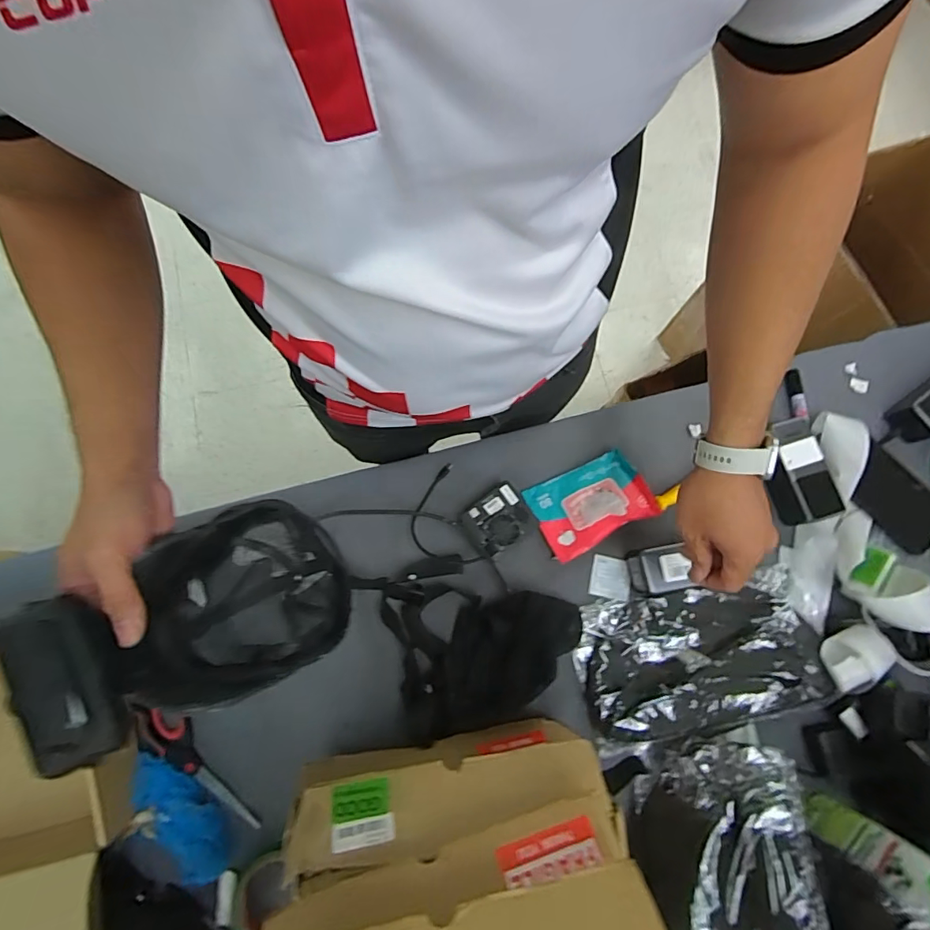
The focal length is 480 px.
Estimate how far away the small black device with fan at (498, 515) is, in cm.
59.5
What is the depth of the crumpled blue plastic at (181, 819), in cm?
51.0
